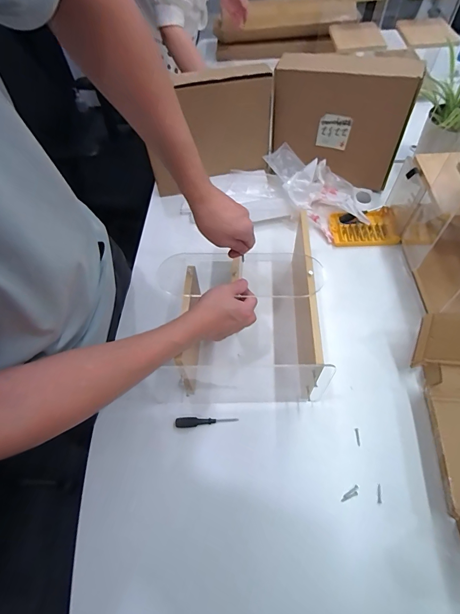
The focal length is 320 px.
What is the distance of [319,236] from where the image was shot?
0.797 meters

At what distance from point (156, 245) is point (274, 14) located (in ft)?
3.684

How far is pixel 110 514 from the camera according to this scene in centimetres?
49.2

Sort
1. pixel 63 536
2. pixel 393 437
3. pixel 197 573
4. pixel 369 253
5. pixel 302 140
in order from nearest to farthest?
pixel 197 573, pixel 393 437, pixel 369 253, pixel 302 140, pixel 63 536

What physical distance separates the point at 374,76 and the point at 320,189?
0.789 feet

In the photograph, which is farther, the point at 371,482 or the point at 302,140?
the point at 302,140

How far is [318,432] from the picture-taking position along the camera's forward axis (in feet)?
1.789

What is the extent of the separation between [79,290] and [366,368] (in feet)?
1.688

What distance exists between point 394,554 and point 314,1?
172.8 centimetres

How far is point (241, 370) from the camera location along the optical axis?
2.021 ft

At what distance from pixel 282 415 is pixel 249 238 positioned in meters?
0.316

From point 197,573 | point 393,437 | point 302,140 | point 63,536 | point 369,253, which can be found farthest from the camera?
point 63,536

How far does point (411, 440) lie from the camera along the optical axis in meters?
0.526

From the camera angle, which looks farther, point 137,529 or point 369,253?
point 369,253

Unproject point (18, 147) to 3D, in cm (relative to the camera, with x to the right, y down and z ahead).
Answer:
(-17.6, -13.1, 27.2)

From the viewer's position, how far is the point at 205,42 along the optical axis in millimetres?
1512

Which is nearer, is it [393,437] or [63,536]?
[393,437]

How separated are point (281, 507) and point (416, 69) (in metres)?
0.871

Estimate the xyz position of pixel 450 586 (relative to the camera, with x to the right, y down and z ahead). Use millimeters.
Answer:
(302, 384, 414)

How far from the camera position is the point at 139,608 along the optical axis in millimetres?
419

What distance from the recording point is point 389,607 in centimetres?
40.3

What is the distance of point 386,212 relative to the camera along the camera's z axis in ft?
2.707

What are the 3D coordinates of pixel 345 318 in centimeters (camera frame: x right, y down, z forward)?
(24.2, 2.8, 66.8)
